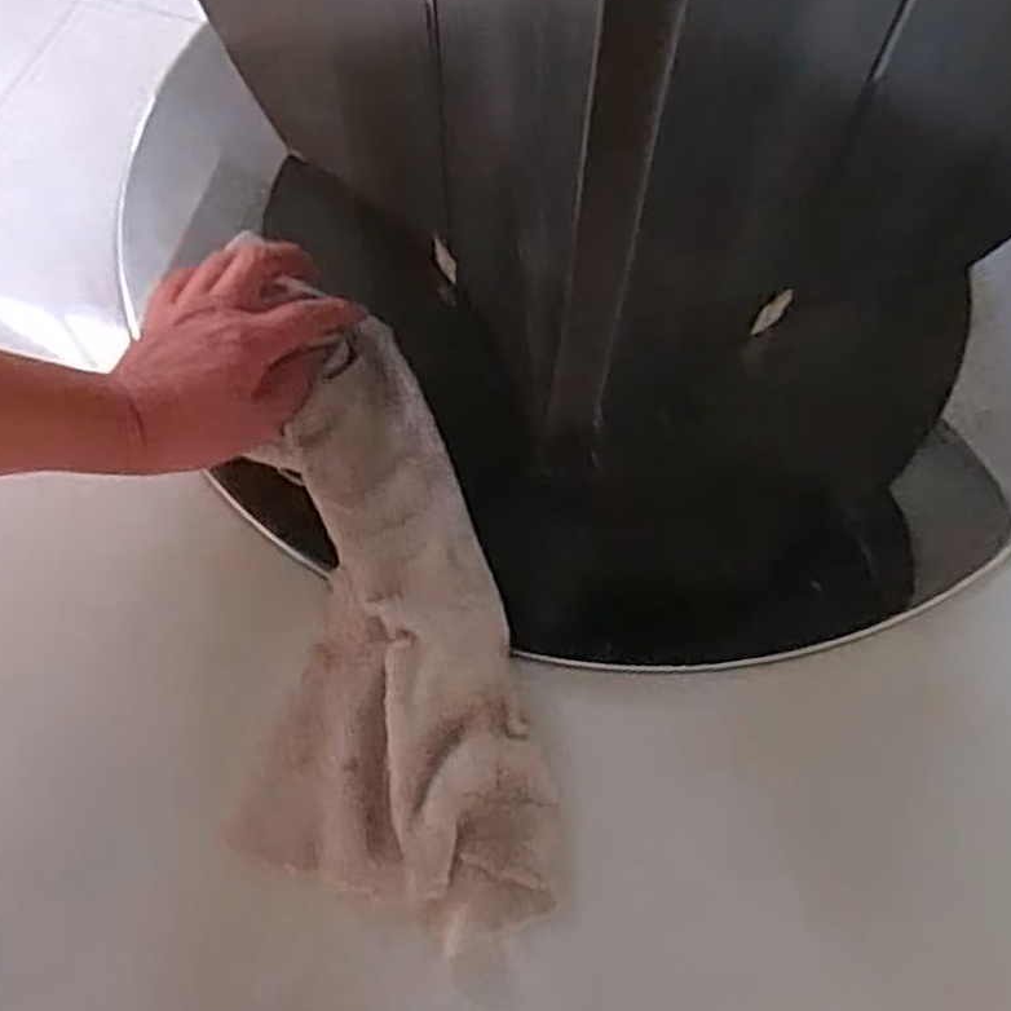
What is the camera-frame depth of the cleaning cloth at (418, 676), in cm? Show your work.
Edges: (353, 325), (519, 926)
True size across the view: about 28.1 cm
Size in pixels = sqrt((519 - 353)^2 + (926 - 325)^2) = 624 px
Focal length: about 970 px
Distance = focal length * true size / size in pixels = 970 * 28.1 / 624 = 43.7 cm
